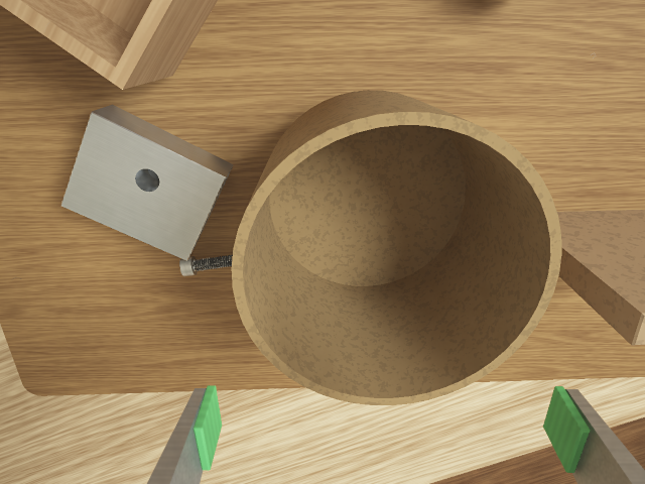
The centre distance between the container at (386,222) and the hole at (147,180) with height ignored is 5.0 in.
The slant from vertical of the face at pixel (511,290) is 2°.
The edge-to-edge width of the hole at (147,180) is 0.5 in.
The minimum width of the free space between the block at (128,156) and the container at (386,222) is 0.7 in.
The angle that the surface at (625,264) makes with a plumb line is 0°.
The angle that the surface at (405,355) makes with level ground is 88°.
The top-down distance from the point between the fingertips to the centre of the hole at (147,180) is 4.4 in.
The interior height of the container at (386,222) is 4.0 in.
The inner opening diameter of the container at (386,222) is 5.0 in.
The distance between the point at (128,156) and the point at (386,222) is 6.1 in.
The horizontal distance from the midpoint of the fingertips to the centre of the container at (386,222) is 0.6 in.
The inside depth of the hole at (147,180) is 0.9 in.
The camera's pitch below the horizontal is 66°.
